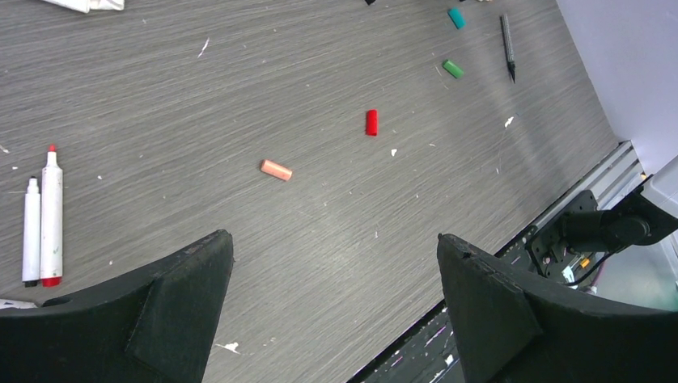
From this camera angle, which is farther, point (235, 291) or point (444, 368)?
point (444, 368)

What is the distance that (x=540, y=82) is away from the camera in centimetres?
59.8

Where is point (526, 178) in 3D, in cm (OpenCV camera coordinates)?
(29.2, -1.9, 54.0)

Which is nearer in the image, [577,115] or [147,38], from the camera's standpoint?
[147,38]

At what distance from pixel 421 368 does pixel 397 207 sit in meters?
0.19

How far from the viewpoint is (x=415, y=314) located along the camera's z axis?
411mm

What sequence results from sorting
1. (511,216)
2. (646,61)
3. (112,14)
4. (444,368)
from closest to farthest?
(112,14)
(444,368)
(511,216)
(646,61)

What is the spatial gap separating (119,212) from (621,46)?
2.737 ft

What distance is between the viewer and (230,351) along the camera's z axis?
0.32 meters

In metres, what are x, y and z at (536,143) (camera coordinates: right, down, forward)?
(0.321, -0.078, 0.565)

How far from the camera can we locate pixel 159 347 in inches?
3.45

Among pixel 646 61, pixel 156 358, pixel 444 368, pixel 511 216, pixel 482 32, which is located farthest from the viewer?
pixel 646 61

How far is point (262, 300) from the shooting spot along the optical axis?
13.28 inches

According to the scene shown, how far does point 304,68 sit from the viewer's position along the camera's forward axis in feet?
1.31

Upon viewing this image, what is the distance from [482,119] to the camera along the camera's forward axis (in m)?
0.52

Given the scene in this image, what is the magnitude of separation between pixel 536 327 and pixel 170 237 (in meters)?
0.31

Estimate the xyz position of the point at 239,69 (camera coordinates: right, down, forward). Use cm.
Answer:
(-10.4, -12.7, 36.5)

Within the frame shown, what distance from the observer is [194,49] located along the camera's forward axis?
348 millimetres

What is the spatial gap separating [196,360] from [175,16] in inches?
13.65

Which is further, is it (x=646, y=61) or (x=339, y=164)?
(x=646, y=61)

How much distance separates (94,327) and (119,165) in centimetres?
28.3

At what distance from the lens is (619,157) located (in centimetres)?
67.2

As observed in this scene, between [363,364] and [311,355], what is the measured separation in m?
0.06
